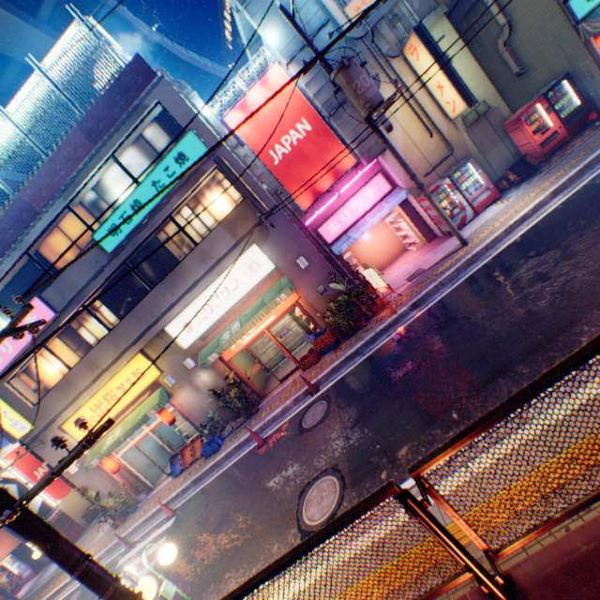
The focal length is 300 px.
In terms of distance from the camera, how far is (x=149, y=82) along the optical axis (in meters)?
10.8

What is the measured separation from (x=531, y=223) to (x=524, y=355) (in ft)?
18.9

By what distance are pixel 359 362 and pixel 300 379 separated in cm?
313

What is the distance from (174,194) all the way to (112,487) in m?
14.2

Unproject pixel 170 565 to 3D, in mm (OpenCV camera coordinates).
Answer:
(-3797, 7773, 8773)

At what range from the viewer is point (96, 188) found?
12227 mm

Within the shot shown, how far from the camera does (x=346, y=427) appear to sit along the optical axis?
791 centimetres

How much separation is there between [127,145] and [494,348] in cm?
1400

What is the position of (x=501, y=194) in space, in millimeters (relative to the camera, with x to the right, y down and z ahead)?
(8363, -4386, 12477)

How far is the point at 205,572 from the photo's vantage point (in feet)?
24.2

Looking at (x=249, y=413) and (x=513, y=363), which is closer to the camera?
(x=513, y=363)

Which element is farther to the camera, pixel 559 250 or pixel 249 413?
pixel 249 413

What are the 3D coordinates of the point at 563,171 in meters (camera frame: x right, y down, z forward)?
(8.75, -4.27, 9.95)

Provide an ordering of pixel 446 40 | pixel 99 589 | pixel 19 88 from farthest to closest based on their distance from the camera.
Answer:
pixel 19 88 → pixel 446 40 → pixel 99 589

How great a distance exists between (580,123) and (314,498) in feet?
52.8

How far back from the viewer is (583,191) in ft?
28.1

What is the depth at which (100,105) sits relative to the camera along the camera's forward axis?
10961 mm

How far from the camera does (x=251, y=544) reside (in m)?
6.98

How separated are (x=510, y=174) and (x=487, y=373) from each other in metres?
10.3

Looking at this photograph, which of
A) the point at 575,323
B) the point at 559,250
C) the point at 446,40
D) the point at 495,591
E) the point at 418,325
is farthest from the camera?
the point at 446,40

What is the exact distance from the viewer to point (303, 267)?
1171cm

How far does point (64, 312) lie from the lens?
1276 centimetres

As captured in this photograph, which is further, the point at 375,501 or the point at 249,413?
the point at 249,413
